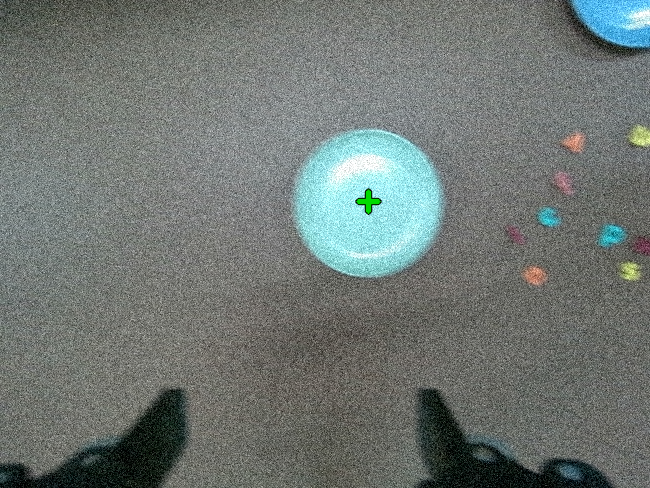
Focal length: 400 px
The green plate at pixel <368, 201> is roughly 0.20 m across.
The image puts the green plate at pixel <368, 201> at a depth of 0.55 m.
